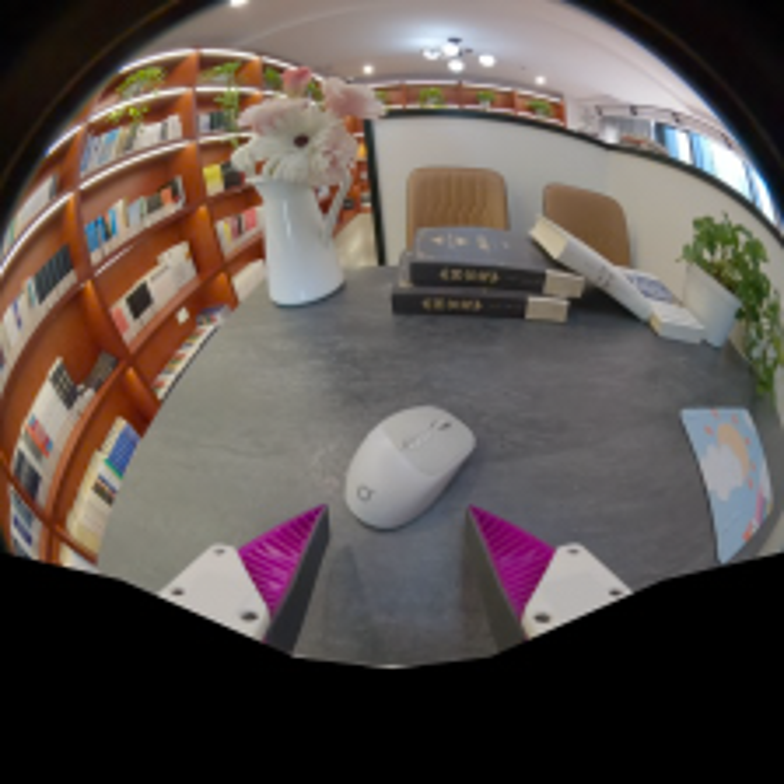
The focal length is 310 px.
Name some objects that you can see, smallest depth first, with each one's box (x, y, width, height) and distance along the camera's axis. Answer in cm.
- white computer mouse: [346, 406, 130, 122], 19.5 cm
- white book: [528, 217, 123, 105], 31.5 cm
- thick black book: [410, 228, 174, 70], 36.1 cm
- thick black book: [392, 252, 178, 70], 37.5 cm
- white pitcher vase: [245, 172, 105, 132], 40.5 cm
- brown chair: [542, 182, 88, 84], 76.5 cm
- brown chair: [406, 168, 102, 80], 103.7 cm

